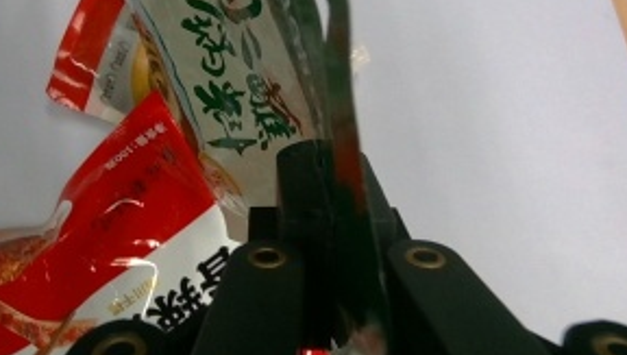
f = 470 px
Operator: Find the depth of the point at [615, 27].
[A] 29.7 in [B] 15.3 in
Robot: [B] 15.3 in
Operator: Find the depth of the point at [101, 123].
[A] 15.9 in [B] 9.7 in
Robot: [B] 9.7 in
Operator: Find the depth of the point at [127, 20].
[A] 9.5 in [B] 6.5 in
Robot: [A] 9.5 in
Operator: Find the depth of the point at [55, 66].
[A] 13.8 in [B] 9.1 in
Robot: [B] 9.1 in
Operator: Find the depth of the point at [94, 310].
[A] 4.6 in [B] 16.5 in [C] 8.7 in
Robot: [C] 8.7 in
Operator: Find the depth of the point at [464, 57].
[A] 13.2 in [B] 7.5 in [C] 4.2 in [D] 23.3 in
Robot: [A] 13.2 in
